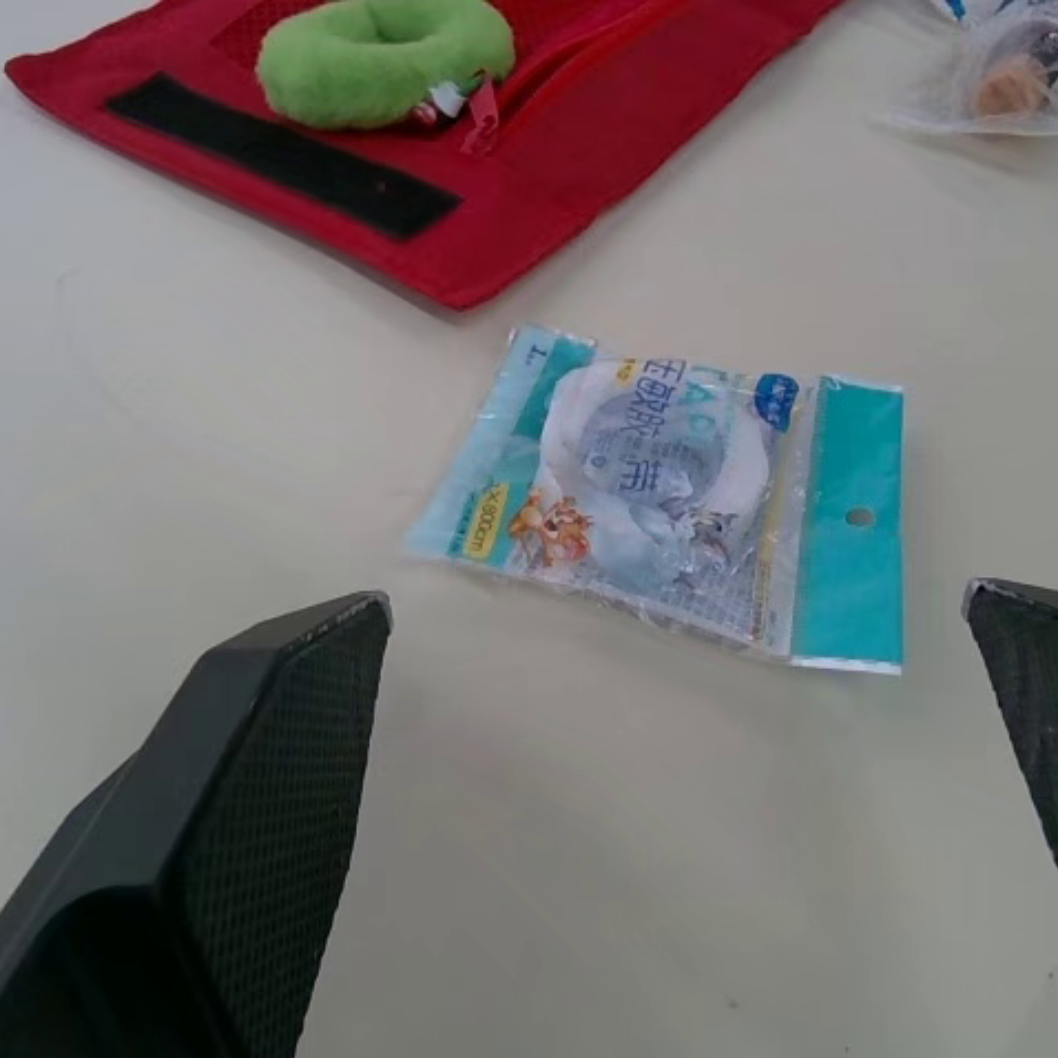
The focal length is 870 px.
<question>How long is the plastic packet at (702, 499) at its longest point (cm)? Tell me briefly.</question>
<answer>Roughly 9 centimetres.</answer>
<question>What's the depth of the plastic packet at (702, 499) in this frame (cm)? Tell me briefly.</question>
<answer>Looks like 17 centimetres.</answer>
